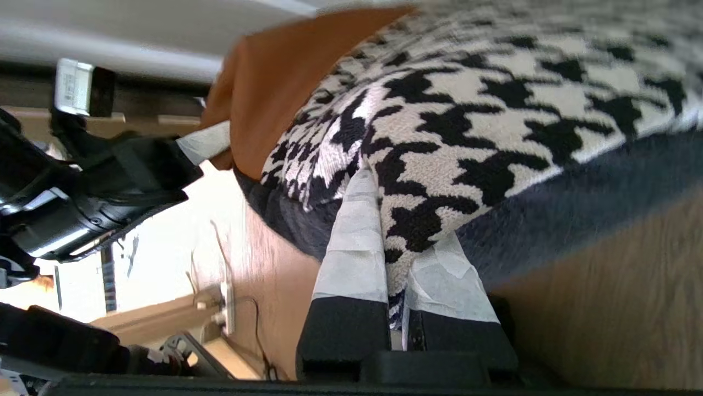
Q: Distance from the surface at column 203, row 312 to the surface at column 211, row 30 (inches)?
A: approximately 51.9 in
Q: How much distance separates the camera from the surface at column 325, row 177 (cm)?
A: approximately 15.8 cm
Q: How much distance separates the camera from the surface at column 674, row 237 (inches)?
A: approximately 17.1 in
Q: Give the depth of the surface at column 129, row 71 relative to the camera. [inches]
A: approximately 22.6 in
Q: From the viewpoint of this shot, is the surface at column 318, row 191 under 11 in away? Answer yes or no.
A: yes
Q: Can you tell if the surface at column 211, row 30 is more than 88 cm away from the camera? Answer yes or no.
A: no
